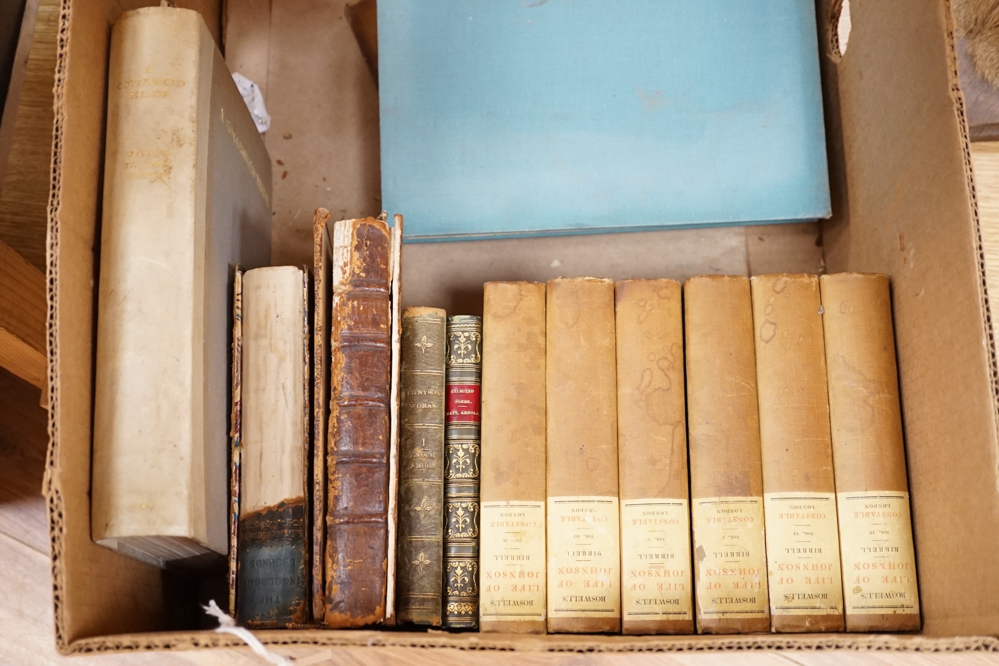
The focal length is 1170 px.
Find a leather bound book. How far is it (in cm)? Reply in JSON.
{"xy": [359, 424], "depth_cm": 55.7}
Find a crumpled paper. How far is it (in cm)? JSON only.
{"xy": [253, 101], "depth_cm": 71.7}
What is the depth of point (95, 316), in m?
0.550
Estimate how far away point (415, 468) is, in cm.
58.2
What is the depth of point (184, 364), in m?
0.541
